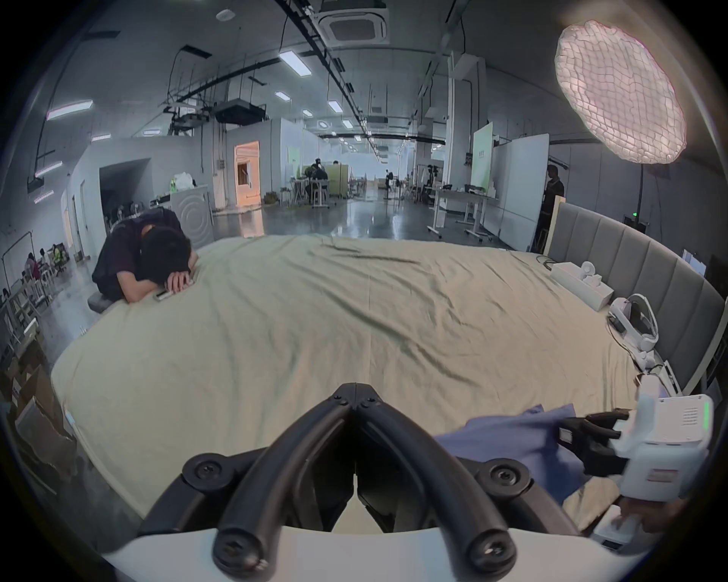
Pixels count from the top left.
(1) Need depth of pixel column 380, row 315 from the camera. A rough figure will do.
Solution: 18 in
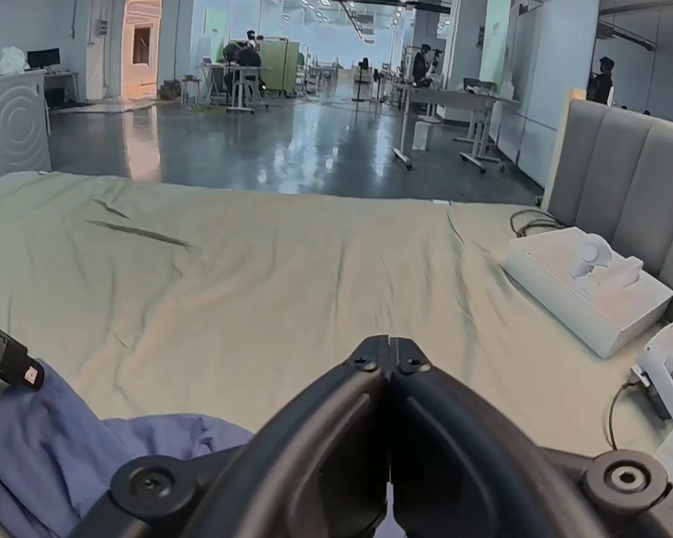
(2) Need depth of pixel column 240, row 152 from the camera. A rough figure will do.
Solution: 127 in
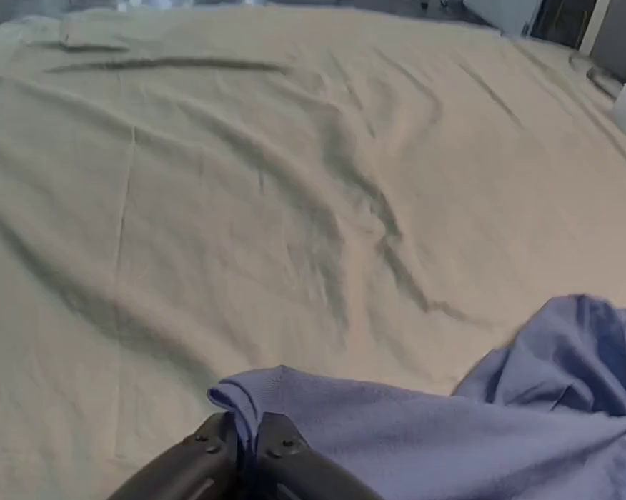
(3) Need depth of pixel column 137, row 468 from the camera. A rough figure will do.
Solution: 7 in
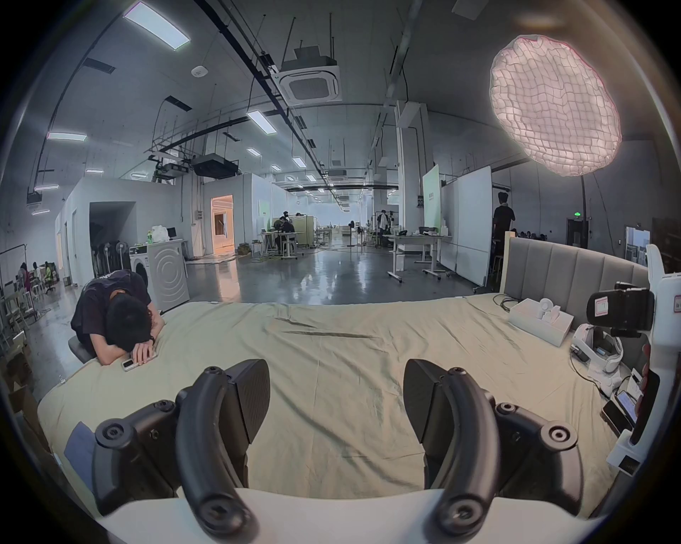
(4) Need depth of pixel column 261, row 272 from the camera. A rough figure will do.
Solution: 165 in
